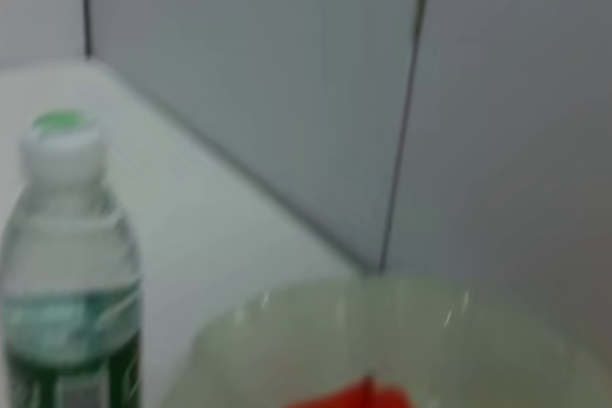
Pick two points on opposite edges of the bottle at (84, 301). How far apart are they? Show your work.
True size ≈ 5.6 cm
Opposite edges: (0, 305), (140, 300)
Size in the image = √((140 - 0)² + (305 - 300)²) = 140 px
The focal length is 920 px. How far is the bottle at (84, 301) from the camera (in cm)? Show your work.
Depth = focal length × true size / size in the image = 920 × 5.6 / 140 = 36.8 cm
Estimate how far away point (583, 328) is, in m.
0.449
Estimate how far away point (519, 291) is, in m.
0.479
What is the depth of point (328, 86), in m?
0.569
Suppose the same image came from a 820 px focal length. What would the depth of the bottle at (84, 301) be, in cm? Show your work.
Depth = focal length × true size / size in the image = 820 × 5.6 / 140 = 32.8 cm
